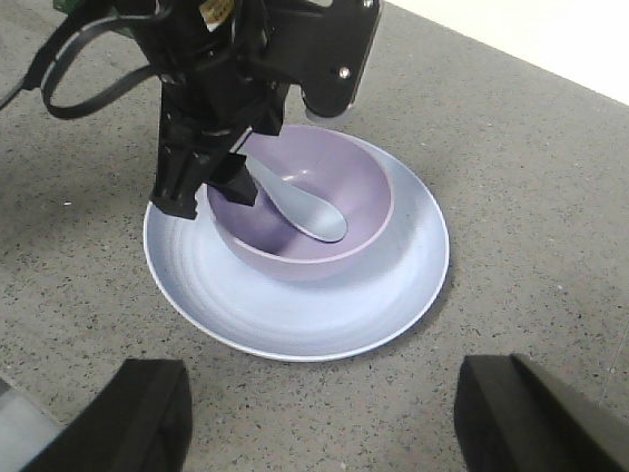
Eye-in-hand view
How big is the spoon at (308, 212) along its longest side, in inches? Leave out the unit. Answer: 3
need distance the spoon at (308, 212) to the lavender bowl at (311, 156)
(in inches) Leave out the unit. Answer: 2
